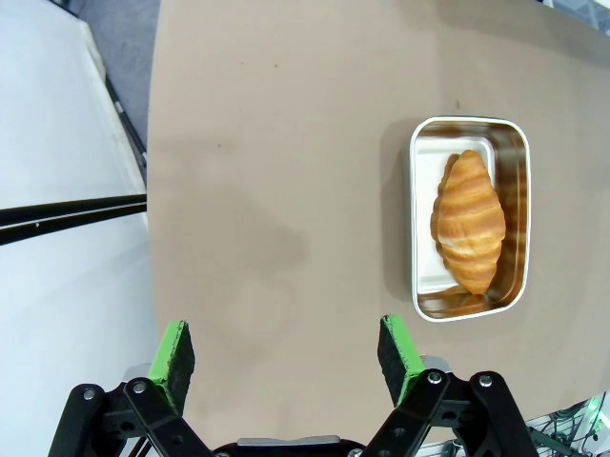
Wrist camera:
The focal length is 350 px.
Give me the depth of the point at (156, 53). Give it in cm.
Estimated at 30.9 cm.

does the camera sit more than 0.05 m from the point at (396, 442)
yes

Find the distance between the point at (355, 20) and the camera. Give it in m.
Maybe 0.307 m.

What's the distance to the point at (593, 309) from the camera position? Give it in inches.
Close to 14.4 in.

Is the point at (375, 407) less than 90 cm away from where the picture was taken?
yes

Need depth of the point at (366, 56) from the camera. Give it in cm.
Depth: 31.4 cm.

